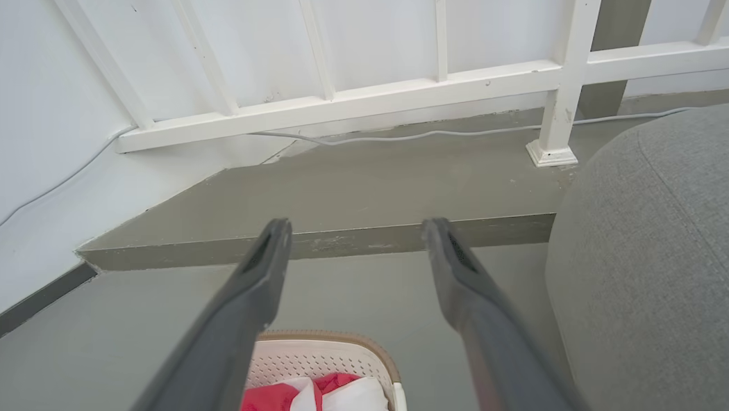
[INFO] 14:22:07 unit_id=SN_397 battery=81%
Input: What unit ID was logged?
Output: The logged unit ID was SN_397.
Input: At what distance from the camera does the surface at 587,272 appear? A rough figure will do.
Output: Roughly 0.33 meters.
Input: Please tell me the depth of the basket @ 318,359 as seen from the camera. A rough figure will do.
Output: Roughly 0.44 meters.
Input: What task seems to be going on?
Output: The gripper seems to be reaching toward a basket of red and white cloth, perhaps to pick something up or put something in.
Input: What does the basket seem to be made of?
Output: It seems to be made of plastic.
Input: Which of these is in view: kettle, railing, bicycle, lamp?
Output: Railing
